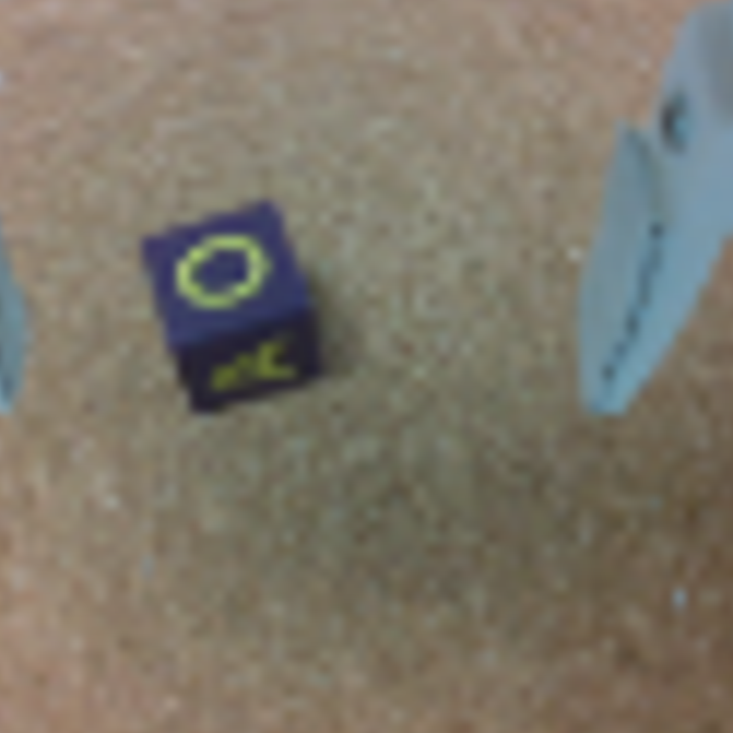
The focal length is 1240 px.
Say whether pixel (537, 419) sits closer to the lens than pixel (419, 76) does.
Answer: Yes.
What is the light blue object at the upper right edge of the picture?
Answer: It is one of the gripper's fingers.
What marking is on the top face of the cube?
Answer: The top face has a yellow ring on it.
I want to know how far pixel (549, 549) is from the purple block at pixel (242, 301). Measure in cm.
Answer: The distance from pixel (549, 549) to the purple block at pixel (242, 301) is 9.2 cm.
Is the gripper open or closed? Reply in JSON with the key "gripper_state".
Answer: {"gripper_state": "open"}
Work out how far the purple block at pixel (242, 301) is from the camera's viewpoint. Measure in cm.
Answer: Along the camera's viewing axis, the purple block at pixel (242, 301) is 28.6 cm out.
